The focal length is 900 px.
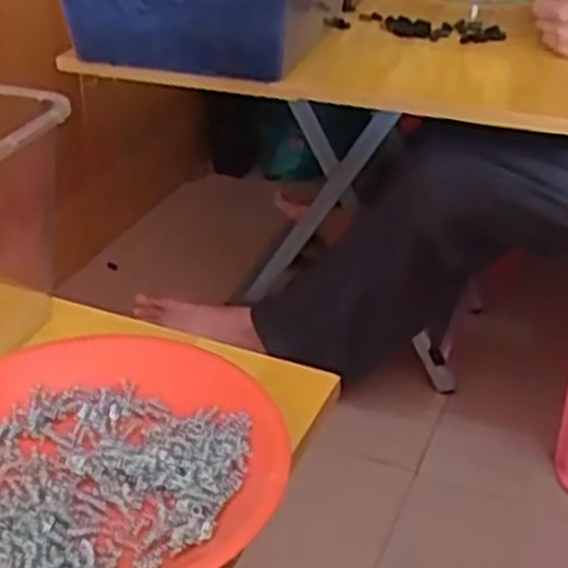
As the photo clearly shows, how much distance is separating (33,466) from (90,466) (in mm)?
31

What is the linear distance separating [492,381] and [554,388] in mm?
96

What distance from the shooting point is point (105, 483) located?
0.450m

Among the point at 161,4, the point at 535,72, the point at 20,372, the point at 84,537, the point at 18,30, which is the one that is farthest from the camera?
the point at 18,30

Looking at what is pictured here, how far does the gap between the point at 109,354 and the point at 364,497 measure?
725 mm

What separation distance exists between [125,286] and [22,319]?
3.634 feet

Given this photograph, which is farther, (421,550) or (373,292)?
(373,292)

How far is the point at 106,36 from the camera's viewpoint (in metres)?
0.975

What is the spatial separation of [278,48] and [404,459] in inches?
22.80

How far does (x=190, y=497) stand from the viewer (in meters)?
0.441

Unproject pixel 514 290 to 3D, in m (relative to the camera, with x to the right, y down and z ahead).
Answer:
(0.362, 0.010, 1.446)

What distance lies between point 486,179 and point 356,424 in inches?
16.28

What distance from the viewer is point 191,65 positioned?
0.979m

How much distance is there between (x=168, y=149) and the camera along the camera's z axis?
1.852 m

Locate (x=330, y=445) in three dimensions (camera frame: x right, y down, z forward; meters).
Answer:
(0.062, 0.218, 1.219)

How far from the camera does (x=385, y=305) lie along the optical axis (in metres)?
1.265

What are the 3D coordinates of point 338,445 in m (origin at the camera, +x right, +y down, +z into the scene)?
(0.073, 0.218, 1.221)

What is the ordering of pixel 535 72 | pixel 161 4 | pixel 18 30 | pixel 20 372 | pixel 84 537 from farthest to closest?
pixel 18 30
pixel 535 72
pixel 161 4
pixel 20 372
pixel 84 537

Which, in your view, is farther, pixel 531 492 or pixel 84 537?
pixel 531 492

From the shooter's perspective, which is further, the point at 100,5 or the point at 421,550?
the point at 421,550

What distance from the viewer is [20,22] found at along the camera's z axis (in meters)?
1.224

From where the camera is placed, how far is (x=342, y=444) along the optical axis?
4.011ft

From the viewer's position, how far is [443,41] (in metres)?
1.101
